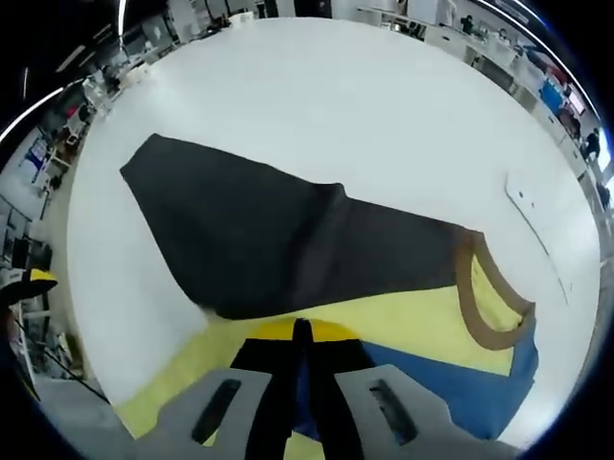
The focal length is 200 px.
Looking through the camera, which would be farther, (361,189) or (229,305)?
(361,189)

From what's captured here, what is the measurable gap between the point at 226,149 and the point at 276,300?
16.5 centimetres

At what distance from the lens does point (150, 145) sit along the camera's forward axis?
231mm

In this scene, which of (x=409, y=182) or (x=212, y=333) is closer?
(x=212, y=333)

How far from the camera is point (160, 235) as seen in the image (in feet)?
0.55

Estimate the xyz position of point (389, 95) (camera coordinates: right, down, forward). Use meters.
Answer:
(0.121, -0.189, 0.218)

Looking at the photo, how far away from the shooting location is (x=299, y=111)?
0.21 m

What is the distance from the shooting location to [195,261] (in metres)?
0.15

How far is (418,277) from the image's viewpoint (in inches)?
5.08

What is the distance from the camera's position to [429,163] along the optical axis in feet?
0.56

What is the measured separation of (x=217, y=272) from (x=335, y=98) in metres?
0.24

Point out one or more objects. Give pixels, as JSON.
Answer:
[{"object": "brown collar", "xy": [491, 297]}]

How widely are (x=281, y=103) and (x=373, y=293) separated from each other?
0.24m

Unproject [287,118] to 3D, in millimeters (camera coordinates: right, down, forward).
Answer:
(-18, -130, 209)

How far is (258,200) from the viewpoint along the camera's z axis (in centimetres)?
16.6

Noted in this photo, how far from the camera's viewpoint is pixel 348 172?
17.3 centimetres

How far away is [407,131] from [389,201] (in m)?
0.10

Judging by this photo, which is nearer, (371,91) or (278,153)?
(278,153)
